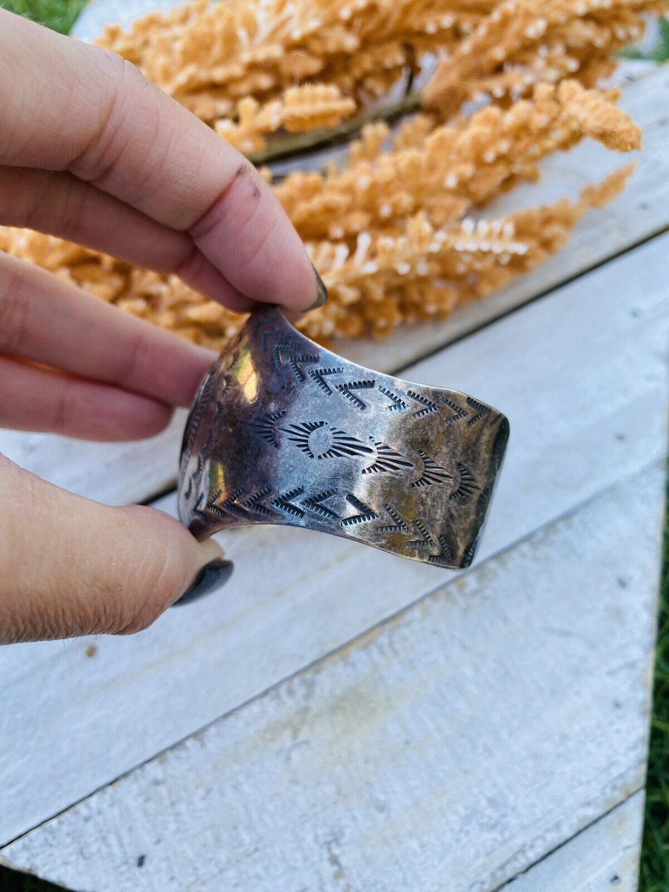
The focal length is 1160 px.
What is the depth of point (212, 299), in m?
0.270
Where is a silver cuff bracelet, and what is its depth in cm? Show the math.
Pixel: (337, 450)
Endpoints: (192, 415), (491, 487)
Size in the image = √((491 − 192)² + (487 − 415)²) = 308 px
True size ≈ 5.6 cm
Depth = focal length × true size ÷ size in the image = 1160 × 5.6 ÷ 308 = 21.1 cm
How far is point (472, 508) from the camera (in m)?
0.215
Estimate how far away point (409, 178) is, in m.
0.264
